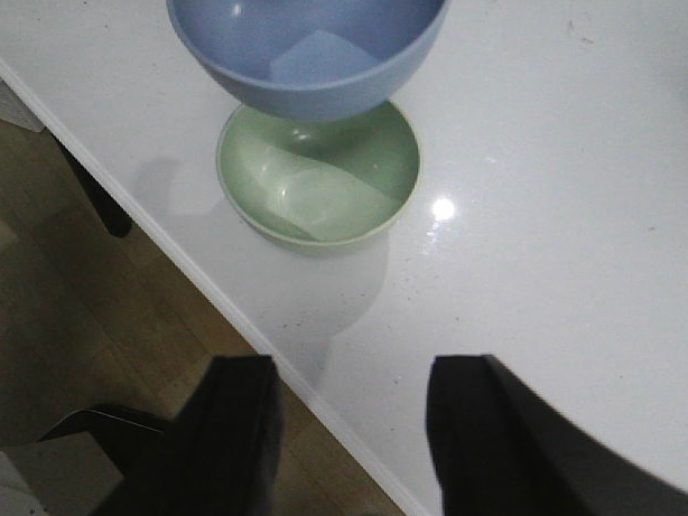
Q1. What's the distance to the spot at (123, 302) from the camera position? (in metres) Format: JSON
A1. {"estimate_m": 1.173}

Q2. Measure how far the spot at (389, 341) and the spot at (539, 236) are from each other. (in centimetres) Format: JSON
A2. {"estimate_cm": 13.9}

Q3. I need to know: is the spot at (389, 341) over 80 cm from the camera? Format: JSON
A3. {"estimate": false}

